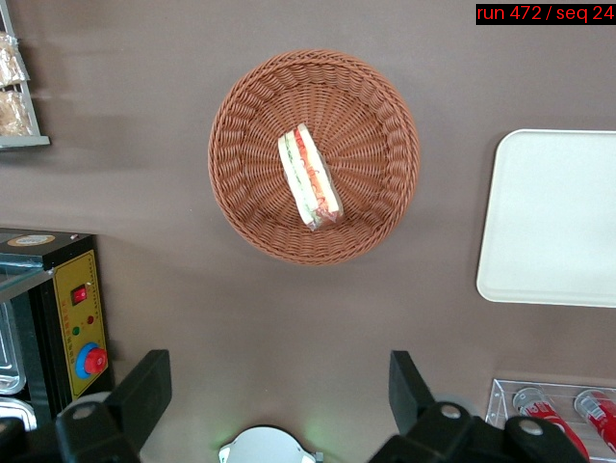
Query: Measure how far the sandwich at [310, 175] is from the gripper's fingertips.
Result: ~0.344 metres
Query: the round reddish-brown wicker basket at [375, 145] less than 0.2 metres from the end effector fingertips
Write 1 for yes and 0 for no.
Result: 0
